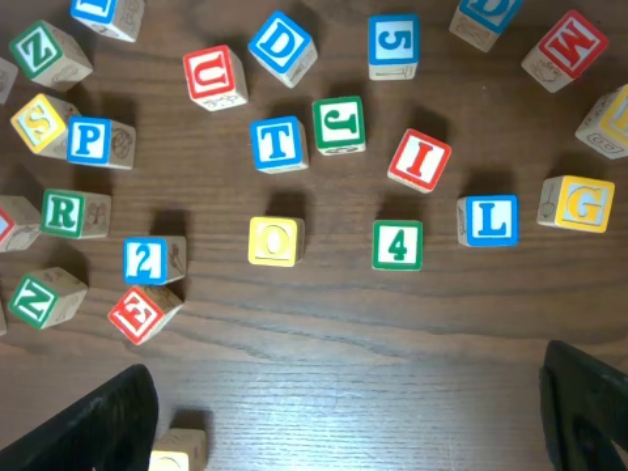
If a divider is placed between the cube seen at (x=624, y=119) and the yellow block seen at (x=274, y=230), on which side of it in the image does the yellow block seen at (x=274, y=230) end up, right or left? left
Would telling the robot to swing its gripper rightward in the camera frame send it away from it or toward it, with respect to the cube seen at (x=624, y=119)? toward it
